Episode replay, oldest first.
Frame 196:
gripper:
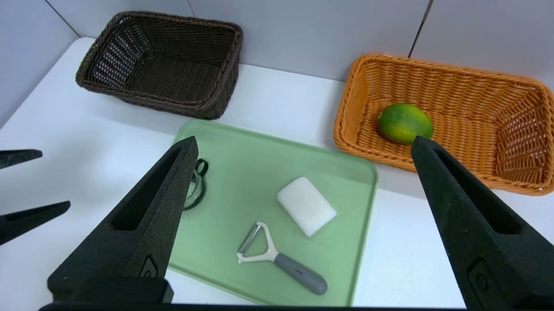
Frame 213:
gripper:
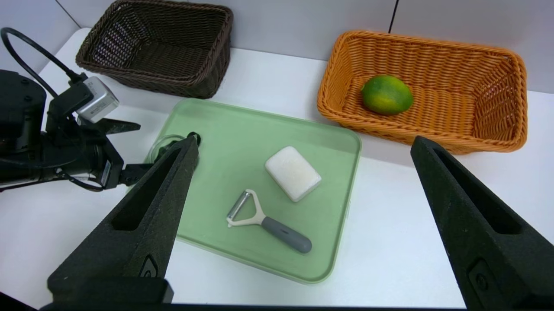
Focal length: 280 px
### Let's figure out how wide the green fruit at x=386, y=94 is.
0.081 m wide.

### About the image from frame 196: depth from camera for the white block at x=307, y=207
0.441 m or so.

